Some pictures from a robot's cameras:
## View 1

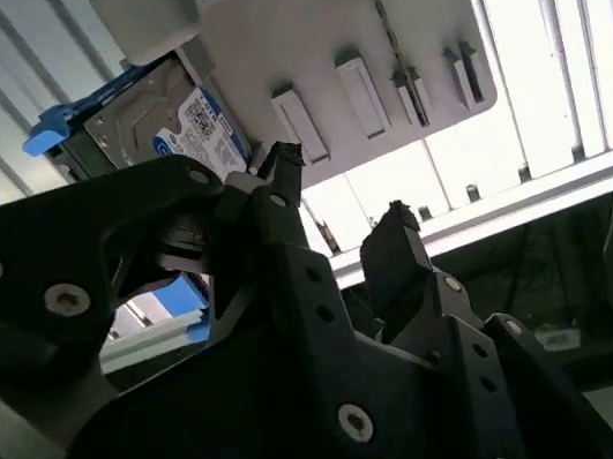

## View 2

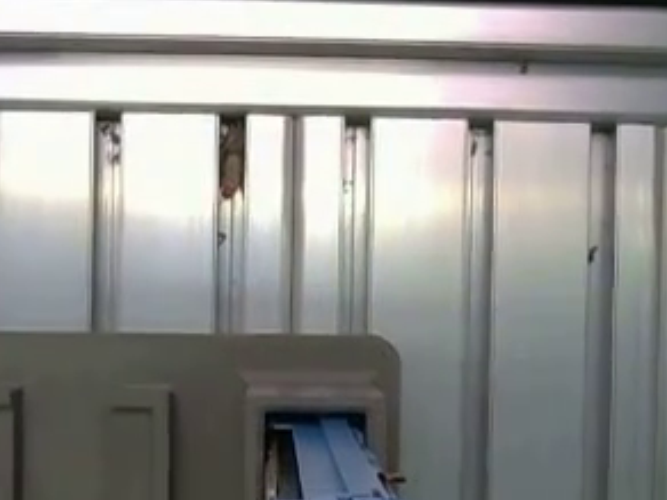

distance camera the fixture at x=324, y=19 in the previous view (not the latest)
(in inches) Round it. 11
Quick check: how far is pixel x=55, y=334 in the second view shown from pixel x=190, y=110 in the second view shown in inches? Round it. 3
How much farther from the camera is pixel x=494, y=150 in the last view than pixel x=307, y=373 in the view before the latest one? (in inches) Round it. 9
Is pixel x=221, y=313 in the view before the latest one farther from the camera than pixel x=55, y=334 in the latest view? No.
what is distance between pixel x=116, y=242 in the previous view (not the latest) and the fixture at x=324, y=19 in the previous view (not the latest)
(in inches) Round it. 10
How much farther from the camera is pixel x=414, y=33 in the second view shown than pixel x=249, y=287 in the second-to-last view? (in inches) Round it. 8
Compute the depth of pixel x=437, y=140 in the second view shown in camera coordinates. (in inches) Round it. 12
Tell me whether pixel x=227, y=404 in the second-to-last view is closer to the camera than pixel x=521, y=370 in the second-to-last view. Yes.
